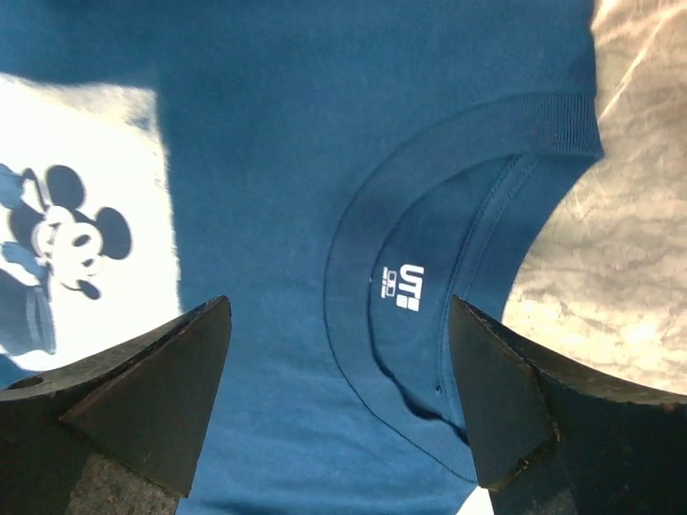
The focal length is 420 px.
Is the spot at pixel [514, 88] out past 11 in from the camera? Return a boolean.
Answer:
false
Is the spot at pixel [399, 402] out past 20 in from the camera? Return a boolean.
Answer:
false
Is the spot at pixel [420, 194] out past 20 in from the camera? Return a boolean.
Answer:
false
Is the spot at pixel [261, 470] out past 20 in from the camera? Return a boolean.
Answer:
false
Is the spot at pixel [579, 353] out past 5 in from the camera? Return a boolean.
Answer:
true
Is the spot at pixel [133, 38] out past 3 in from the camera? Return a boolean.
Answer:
true
